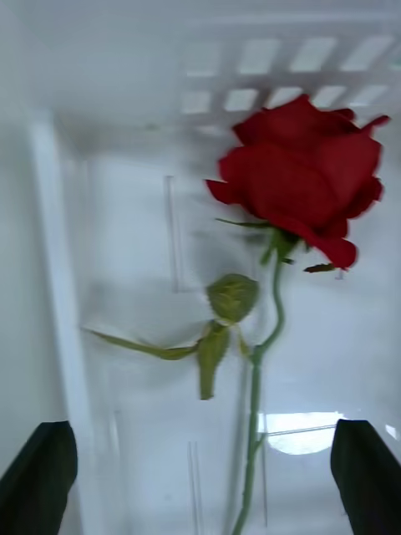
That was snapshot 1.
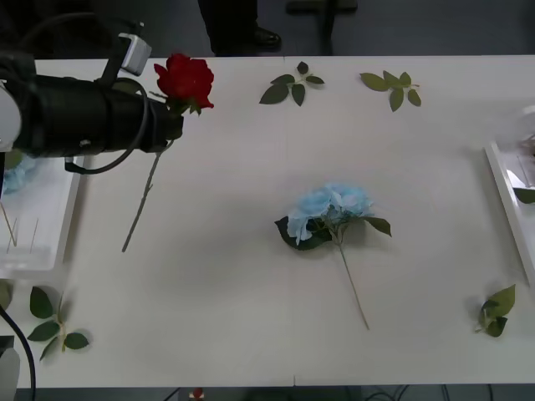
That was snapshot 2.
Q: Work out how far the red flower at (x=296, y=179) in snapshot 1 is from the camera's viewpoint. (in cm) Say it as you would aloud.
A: sixteen centimetres
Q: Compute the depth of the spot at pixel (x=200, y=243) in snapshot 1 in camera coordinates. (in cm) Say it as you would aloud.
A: twenty-two centimetres
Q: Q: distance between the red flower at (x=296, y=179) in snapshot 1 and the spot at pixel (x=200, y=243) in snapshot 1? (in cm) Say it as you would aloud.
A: eight centimetres
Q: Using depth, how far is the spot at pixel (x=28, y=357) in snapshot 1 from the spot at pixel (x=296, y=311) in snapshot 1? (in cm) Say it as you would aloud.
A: nineteen centimetres
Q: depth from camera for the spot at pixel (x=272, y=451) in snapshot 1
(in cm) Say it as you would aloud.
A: twenty-four centimetres
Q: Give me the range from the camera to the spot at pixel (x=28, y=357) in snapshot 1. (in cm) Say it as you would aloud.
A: twenty-two centimetres
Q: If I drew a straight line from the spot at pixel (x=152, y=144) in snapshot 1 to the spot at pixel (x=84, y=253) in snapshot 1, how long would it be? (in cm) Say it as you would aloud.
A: eight centimetres
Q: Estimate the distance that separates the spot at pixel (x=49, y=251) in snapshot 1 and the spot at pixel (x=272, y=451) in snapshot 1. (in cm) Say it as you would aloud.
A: twenty-one centimetres
